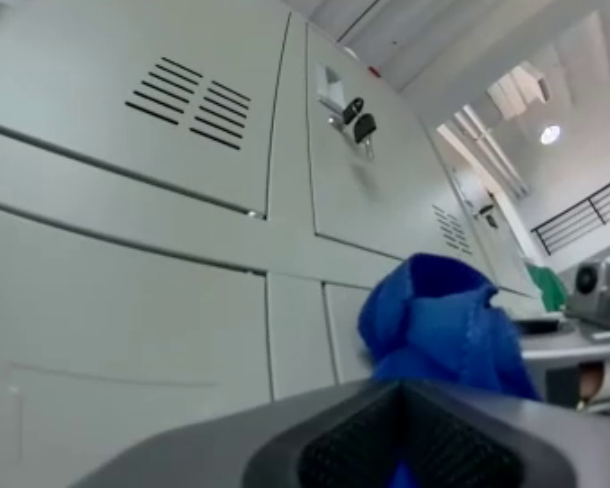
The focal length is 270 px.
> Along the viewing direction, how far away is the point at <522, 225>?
Maybe 4.077 meters.
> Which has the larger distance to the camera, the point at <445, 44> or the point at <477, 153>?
Looks like the point at <477, 153>.
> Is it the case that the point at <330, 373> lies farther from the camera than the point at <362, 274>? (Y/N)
N
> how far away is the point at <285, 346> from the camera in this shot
0.112 meters.
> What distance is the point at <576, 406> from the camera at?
Approximately 0.061 meters.
